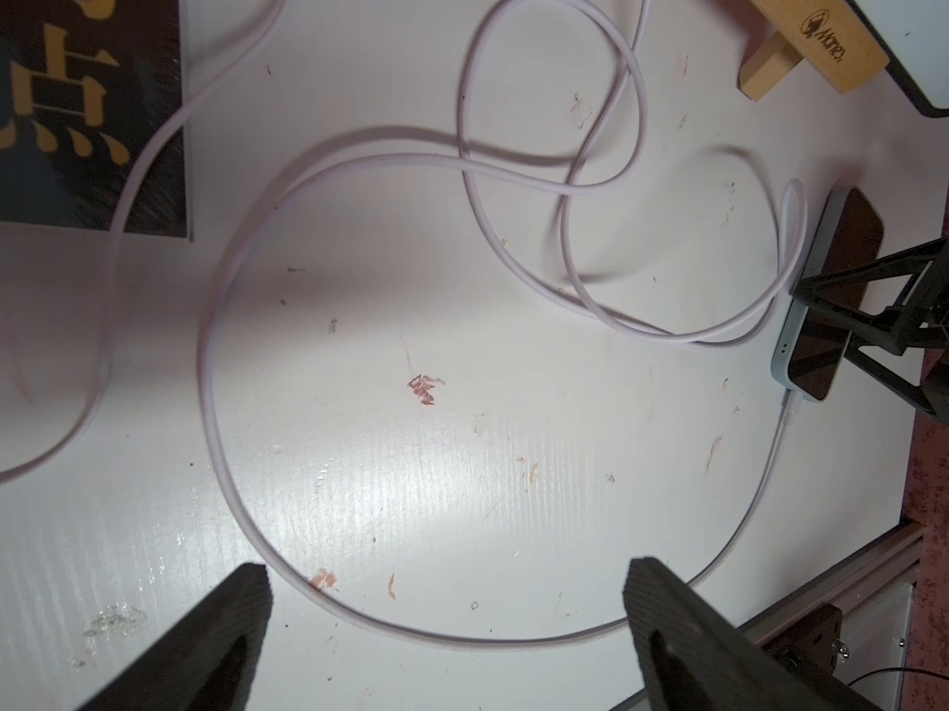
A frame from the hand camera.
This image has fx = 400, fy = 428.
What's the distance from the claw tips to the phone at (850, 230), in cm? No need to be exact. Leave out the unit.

40

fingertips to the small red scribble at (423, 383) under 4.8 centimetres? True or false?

False.

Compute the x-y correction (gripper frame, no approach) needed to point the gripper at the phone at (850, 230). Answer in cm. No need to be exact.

31 to the right; 3 up

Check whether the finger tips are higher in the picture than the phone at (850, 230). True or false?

False.

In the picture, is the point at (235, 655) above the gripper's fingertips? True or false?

False.

